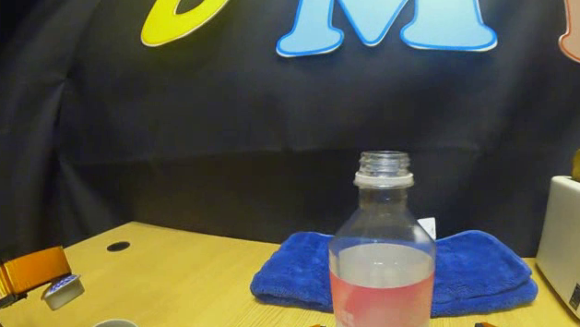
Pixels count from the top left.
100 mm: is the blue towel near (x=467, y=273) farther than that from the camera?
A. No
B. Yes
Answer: B
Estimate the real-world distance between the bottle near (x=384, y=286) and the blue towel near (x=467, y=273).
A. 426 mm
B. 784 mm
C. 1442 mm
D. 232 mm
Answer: D
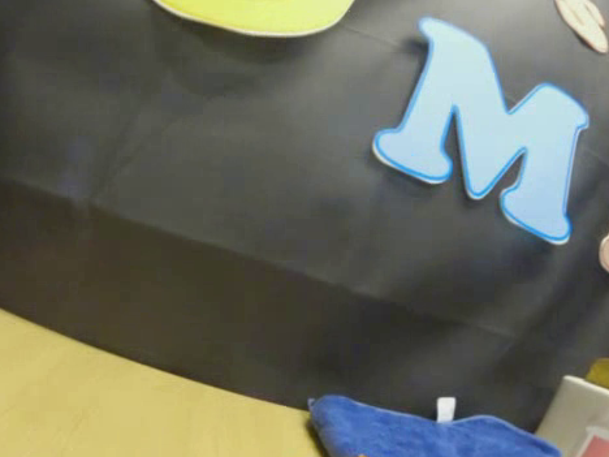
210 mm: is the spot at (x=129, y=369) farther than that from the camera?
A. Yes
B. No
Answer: A
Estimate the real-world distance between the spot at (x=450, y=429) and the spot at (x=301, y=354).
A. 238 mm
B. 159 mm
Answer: A
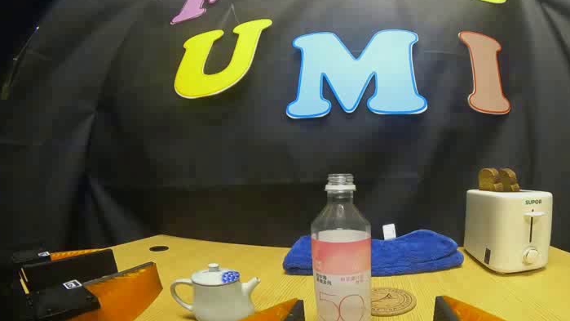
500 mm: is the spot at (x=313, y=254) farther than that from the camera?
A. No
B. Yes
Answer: A
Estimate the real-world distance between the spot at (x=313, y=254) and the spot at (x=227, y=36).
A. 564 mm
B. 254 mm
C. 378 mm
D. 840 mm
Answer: D
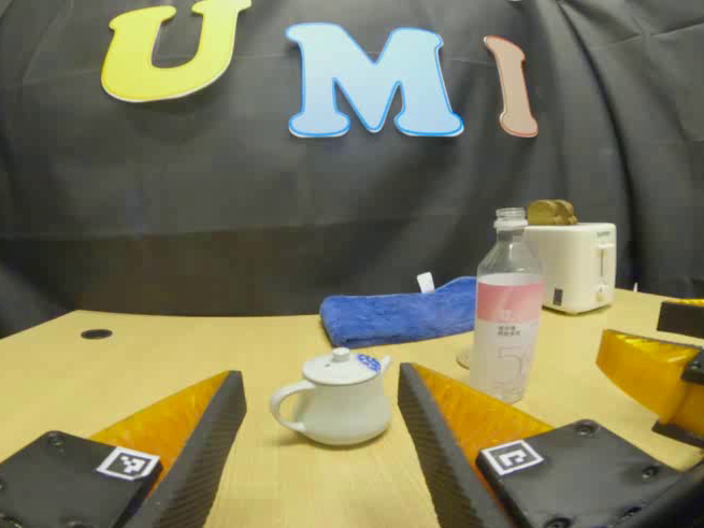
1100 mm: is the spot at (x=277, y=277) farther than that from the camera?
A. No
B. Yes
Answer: A
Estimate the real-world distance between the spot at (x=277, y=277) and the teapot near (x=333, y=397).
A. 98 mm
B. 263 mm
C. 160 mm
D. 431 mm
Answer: D
